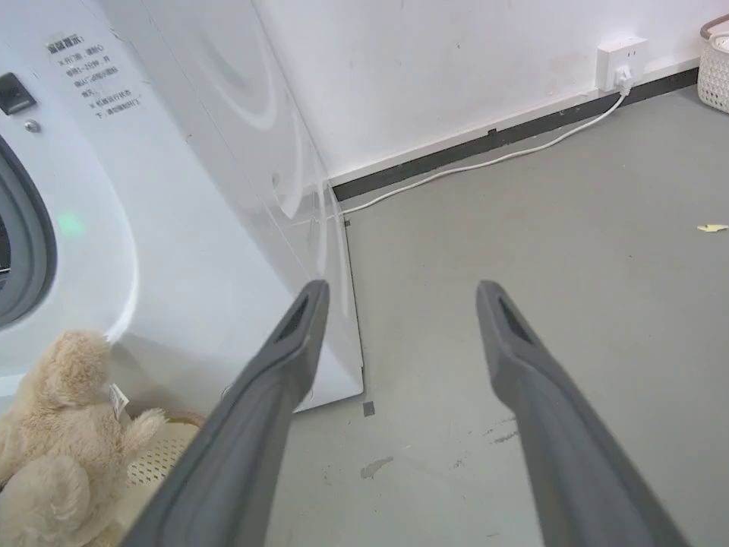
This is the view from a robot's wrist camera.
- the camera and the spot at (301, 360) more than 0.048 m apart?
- Yes.
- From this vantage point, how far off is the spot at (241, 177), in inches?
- It's about 13.1 in away.
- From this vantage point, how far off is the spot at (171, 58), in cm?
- 26.5 cm, roughly.
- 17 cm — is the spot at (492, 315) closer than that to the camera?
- Yes.
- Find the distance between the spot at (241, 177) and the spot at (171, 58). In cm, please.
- Roughly 9.9 cm in a straight line.
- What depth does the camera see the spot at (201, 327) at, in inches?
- 15.4 in from the camera.
